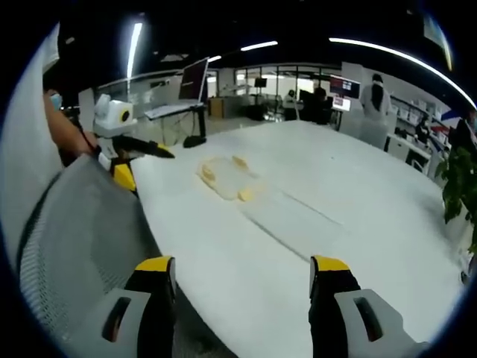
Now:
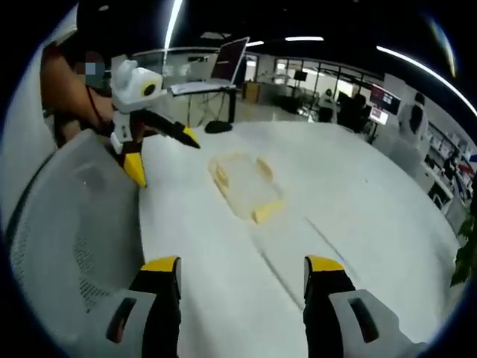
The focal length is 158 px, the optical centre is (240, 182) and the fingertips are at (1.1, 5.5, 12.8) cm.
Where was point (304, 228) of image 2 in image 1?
[285, 199]
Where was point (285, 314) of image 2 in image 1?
[286, 262]
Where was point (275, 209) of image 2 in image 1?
[257, 189]
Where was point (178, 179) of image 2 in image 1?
[169, 185]
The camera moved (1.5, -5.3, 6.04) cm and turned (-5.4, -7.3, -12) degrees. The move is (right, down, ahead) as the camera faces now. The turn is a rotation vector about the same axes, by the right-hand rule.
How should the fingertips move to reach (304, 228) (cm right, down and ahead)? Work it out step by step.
Match in image 1: (285, 199)
Lens distortion: too large to triangulate
Estimated depth: about 24.7 cm
Right of the camera: about 10.9 cm
Down from the camera: about 7.8 cm
From the fingertips = (right, down, depth) - fingertips = (10.9, 7.8, 24.7) - (1.1, 5.5, 12.8) = (9.8, 2.3, 11.9) cm
Between the fingers? no
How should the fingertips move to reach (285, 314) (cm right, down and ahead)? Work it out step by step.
Match in image 1: (286, 262)
Lens distortion: too large to triangulate
Estimated depth: about 13.8 cm
Right of the camera: about 5.4 cm
Down from the camera: about 16.1 cm
From the fingertips = (right, down, depth) - fingertips = (5.4, 16.1, 13.8) - (1.1, 5.5, 12.8) = (4.3, 10.6, 1.0) cm
Between the fingers? no
